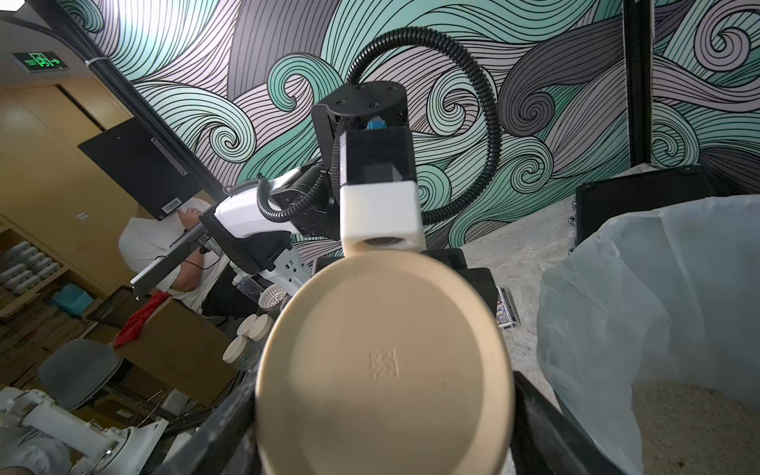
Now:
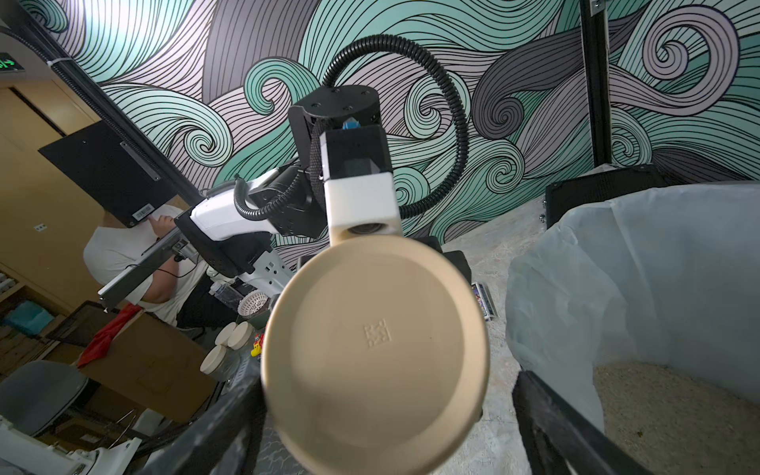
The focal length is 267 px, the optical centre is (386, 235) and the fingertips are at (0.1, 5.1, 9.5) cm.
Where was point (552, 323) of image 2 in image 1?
[589, 342]
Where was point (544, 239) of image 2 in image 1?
[581, 250]
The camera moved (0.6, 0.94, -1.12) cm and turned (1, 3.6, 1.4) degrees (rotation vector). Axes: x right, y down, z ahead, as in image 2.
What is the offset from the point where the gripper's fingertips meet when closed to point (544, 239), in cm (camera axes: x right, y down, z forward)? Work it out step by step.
In image 1: (581, 250)
Lens distortion: small
Without the rotation = (581, 250) rotated by (-1, -3.6, -1.4) degrees = (557, 250)
Parallax in x = 557 − 544 = 13 px
Pixels from centre = 557 − 386 = 171 px
Depth = (focal length × move right − pixels from centre × move ahead) / parallax = (267 × 0.6 − 171 × (-1.12)) / 13 = (160.2 − (-191.52)) / 13 = 351.72 / 13 = 27.1 cm
Right of the camera = (x − centre x) × depth / focal length = (544 − 386) × 27.1 / 267 = 16.0 cm
Down from the camera = (y − centre y) × depth / focal length = (239 − 235) × 27.1 / 267 = 0.4 cm
From the fingertips = (right, down, depth) − fingertips = (16.0, 0.4, 27.1) − (0.1, 5.1, 9.5) = (15.9, -4.7, 17.6) cm
Is that point where the fingertips would close? no
